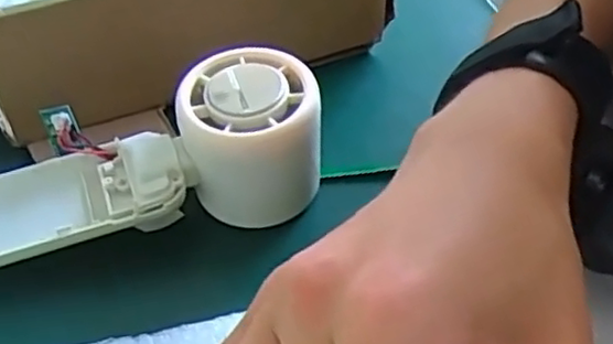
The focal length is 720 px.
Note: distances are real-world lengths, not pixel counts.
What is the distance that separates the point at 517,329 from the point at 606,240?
9.2 centimetres

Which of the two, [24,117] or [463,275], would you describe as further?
[24,117]

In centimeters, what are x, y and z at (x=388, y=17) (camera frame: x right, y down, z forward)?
(4.3, -8.2, 38.8)

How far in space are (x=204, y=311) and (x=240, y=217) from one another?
43 millimetres

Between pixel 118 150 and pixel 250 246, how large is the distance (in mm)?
69

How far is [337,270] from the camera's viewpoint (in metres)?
0.170

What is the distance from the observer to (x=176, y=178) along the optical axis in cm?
28.4

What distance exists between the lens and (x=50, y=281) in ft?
0.935

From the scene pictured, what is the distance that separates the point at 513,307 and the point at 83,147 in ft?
0.648

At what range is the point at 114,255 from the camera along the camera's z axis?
29.2cm

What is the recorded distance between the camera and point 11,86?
12.40 inches

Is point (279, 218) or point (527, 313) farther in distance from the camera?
point (279, 218)

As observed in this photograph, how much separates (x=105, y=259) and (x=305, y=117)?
0.332 feet

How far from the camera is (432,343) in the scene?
0.157 m

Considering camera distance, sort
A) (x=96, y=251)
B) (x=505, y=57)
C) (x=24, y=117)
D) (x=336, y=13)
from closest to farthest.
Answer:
1. (x=505, y=57)
2. (x=96, y=251)
3. (x=24, y=117)
4. (x=336, y=13)

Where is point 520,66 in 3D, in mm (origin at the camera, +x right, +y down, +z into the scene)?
(73, -36, 252)

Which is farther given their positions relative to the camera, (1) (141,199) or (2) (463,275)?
(1) (141,199)

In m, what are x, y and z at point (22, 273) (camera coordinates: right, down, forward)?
(-0.112, 0.040, 0.280)

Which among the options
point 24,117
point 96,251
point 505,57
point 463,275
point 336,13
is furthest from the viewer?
point 336,13

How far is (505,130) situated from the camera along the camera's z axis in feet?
0.722

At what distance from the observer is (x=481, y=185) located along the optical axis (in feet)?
0.652

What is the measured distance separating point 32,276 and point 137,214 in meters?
0.050

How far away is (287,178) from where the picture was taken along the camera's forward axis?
0.927 ft
